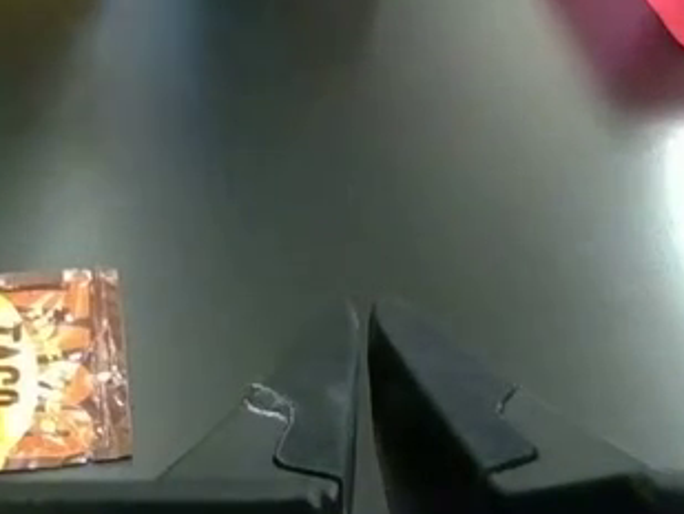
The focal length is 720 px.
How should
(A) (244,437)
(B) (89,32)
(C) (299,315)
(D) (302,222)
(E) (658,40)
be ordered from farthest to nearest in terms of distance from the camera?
1. (E) (658,40)
2. (B) (89,32)
3. (D) (302,222)
4. (C) (299,315)
5. (A) (244,437)

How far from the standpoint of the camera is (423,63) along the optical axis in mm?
416

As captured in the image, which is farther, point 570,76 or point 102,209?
point 570,76

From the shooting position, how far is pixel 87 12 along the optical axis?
1.239 ft

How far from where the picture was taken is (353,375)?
81 mm

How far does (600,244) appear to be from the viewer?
369 millimetres

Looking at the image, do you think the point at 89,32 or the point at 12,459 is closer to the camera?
the point at 12,459

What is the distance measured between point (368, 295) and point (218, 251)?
69mm

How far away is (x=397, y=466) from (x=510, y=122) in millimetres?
340

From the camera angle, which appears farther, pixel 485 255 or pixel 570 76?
pixel 570 76

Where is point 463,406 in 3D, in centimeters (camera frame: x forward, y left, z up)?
(7.3, -1.2, -1.5)

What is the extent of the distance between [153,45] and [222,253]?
0.444 ft

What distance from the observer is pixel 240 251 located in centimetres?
31.7

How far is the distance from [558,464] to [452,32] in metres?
0.41

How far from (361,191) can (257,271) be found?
2.79 inches

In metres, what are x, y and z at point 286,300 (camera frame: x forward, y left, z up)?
(0.310, 0.024, -0.018)

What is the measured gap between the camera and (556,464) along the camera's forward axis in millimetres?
63

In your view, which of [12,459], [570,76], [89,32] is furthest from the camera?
[570,76]

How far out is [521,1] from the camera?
473 millimetres

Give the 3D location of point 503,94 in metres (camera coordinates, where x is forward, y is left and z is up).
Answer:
(0.417, -0.093, 0.094)

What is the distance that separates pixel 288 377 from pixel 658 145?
400 mm

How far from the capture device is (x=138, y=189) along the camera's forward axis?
322 mm

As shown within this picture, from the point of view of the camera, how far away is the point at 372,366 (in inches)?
3.85
